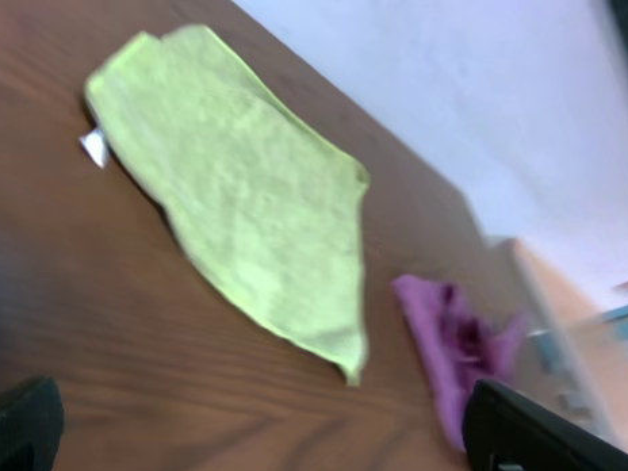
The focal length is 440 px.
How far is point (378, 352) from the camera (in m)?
0.43
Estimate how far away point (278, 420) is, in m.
0.29
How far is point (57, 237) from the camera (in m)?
0.24
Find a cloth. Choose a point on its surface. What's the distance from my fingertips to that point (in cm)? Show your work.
Where the fingertips would meet: at (254, 400), depth ≈ 9.5 cm
Cloth: at (257, 188), depth ≈ 40.7 cm
Forward = object depth − fingertip depth = 40.7 − 9.5 = 31.2 cm
Right of the fingertips ≈ 0.0 cm
Down from the fingertips ≈ -8.5 cm
Total distance = √(forward² + right² + down²) = √(31.2² + 0.0² + (-8.5)²) = 32.3 cm
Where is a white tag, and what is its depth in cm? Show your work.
Location: (95, 144)
Opposite edges: (88, 132), (106, 164)
Size in the image = √((106 − 88)² + (164 − 132)²) = 37 px
Actual size ≈ 2.3 cm
Distance = focal length × actual size ÷ size in the image = 440 × 2.3 ÷ 37 = 27.4 cm
